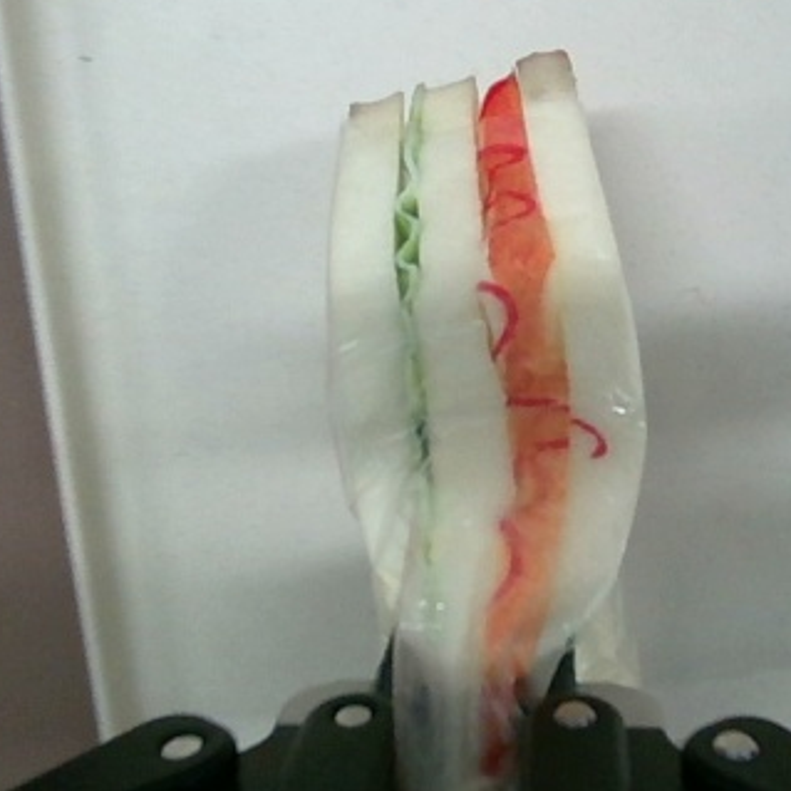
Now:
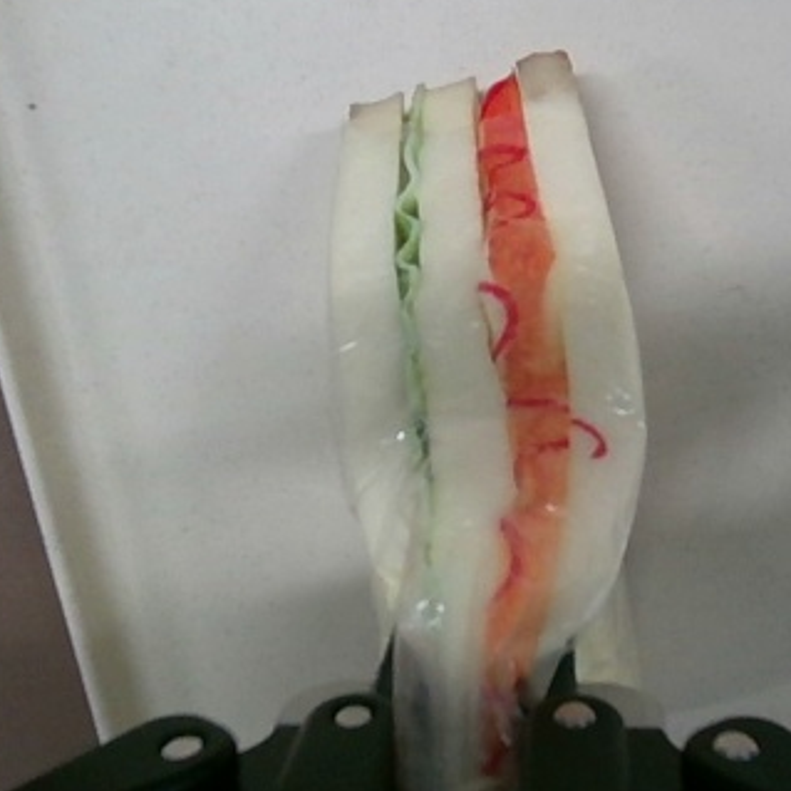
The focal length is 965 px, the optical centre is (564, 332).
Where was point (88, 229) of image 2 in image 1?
[124, 174]
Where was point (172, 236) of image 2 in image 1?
[200, 189]
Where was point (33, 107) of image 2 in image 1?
[87, 60]
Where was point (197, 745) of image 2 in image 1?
on the gripper
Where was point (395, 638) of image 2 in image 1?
on the gripper
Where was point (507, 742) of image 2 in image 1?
moved
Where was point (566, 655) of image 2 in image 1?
on the gripper
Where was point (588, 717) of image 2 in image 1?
on the gripper
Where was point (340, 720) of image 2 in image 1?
on the gripper
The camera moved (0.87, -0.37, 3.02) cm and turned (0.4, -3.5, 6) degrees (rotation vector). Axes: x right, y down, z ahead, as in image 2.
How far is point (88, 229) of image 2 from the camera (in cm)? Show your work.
Same point in image 1: (124, 174)
Lens distortion: small
Without the rotation = (124, 174) rotated by (-0.4, 3.5, -6) degrees = (180, 227)
Disparity in x = 180 − 88 = 92 px
Pixels from centre = 180 − 564 = -384 px
Depth = (focal length × move right − pixels from centre × move ahead) / disparity = (965 × 0.87 − (-384) × 3.02) / 92 = (839.55 − (-1159.68)) / 92 = 1999.23 / 92 = 21.7 cm
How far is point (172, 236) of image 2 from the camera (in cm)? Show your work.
Same point in image 1: (200, 189)
Lens distortion: small
Without the rotation = (200, 189) rotated by (-0.4, 3.5, -6) degrees = (254, 234)
Disparity in x = 254 − 172 = 82 px
Pixels from centre = 254 − 564 = -310 px
Depth = (focal length × move right − pixels from centre × move ahead) / disparity = (965 × 0.87 − (-310) × 3.02) / 82 = (839.55 − (-936.2)) / 82 = 1775.75 / 82 = 21.7 cm
